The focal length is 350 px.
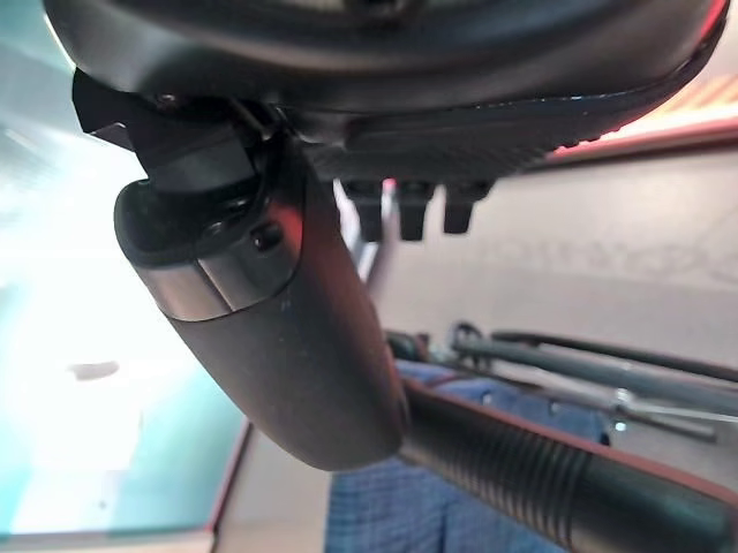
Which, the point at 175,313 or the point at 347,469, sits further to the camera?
the point at 347,469

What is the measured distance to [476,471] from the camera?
131mm

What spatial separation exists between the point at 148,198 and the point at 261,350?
3.7cm

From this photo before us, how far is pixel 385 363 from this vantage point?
4.13 inches

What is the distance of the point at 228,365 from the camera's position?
0.265ft

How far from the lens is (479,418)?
139 millimetres

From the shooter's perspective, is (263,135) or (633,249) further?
(633,249)

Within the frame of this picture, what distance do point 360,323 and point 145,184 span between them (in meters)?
0.054

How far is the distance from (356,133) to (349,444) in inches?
3.48

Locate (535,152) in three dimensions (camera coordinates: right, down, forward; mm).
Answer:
(35, -29, 73)

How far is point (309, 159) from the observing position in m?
0.072

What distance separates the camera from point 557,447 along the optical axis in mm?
132

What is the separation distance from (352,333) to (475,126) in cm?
5.2

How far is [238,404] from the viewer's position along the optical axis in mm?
94

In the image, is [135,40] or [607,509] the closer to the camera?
[135,40]

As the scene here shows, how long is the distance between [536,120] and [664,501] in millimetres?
123

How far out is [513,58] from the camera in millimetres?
50

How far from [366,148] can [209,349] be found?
0.055 metres

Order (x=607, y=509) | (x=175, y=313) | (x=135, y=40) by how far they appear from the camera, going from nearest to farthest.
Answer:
(x=135, y=40) → (x=175, y=313) → (x=607, y=509)

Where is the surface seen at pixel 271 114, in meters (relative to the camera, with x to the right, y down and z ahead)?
(-0.017, -0.031, 0.061)

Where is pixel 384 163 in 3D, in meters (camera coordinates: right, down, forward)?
(0.004, -0.028, 0.078)

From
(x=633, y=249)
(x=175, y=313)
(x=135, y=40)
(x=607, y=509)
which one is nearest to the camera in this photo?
(x=135, y=40)

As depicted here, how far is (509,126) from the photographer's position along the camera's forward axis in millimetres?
63
